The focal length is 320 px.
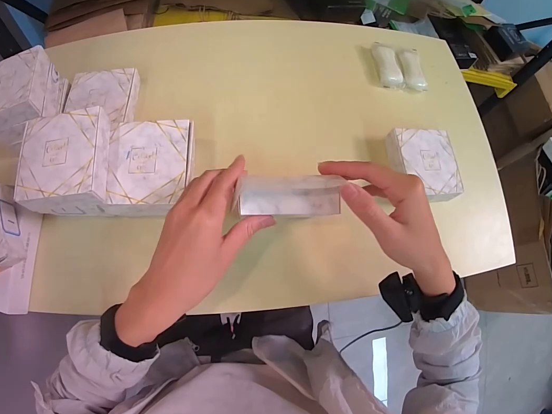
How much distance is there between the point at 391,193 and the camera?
0.301 metres

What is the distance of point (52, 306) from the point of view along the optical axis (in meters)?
0.354

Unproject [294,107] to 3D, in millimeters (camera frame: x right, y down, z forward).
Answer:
(30, -153, 478)

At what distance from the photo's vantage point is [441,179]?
0.440m

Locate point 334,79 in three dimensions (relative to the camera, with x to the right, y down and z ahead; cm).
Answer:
(10.2, -21.5, 50.8)

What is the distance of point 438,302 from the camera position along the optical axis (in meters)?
0.314

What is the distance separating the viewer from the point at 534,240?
807mm

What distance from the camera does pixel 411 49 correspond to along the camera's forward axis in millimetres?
538

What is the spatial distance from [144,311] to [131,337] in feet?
0.110

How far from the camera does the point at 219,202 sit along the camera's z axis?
0.288 m

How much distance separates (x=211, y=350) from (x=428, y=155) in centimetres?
48.8

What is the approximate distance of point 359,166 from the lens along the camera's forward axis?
0.312 meters

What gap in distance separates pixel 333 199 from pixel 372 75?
0.313m

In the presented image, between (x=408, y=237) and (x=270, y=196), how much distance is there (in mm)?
142

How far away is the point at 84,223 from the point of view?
1.296 feet

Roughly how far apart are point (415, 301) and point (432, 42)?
0.556 meters

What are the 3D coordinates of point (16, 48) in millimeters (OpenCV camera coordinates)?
(-567, -357, 470)

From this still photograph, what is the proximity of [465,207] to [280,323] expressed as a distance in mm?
399
